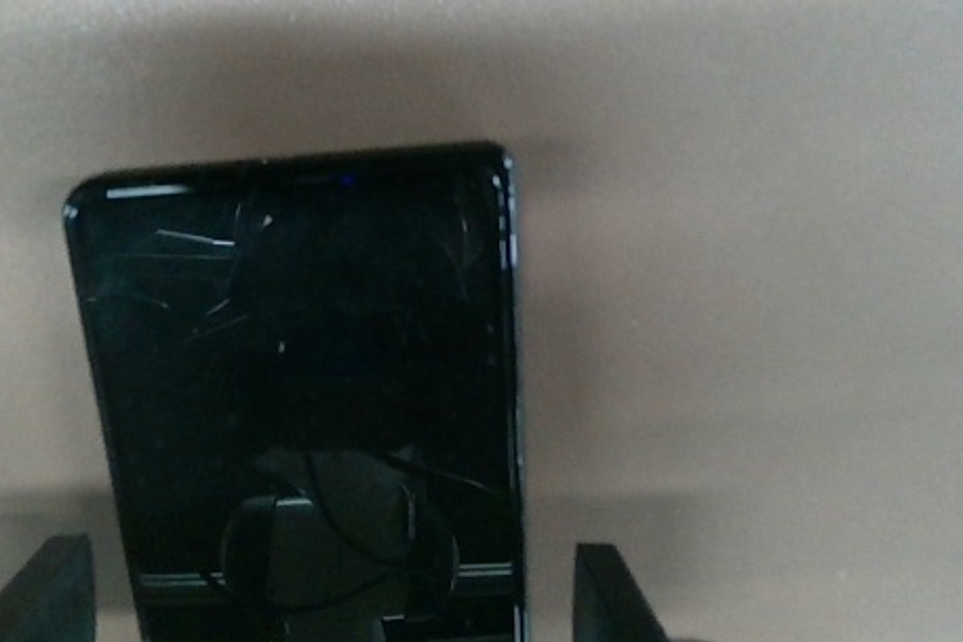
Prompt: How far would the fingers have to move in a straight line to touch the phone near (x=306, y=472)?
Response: That's about 1.5 in.

